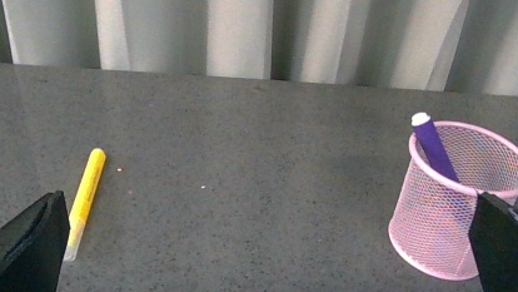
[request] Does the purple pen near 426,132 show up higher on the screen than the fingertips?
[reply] Yes.
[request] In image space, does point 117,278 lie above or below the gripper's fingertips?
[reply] Below.
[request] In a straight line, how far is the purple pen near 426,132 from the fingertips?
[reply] About 31.8 cm.
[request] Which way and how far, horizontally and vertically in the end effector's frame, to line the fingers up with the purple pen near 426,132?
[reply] Right by 15.1 cm and down by 13.8 cm.
